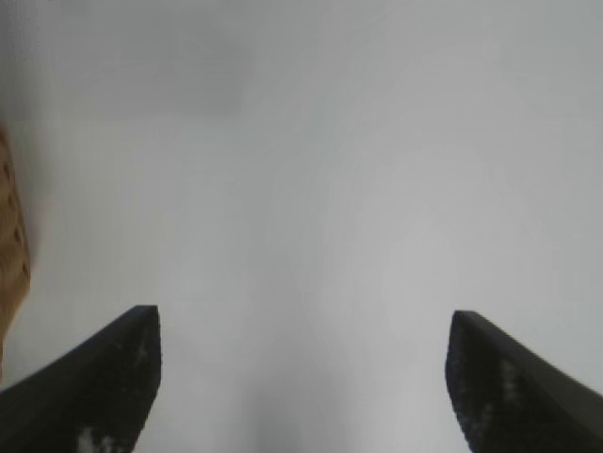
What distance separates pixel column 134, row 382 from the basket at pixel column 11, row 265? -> Approximately 214 millimeters.
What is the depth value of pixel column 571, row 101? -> 303 millimeters, roughly.
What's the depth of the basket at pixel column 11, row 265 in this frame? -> I'd say 275 millimeters.
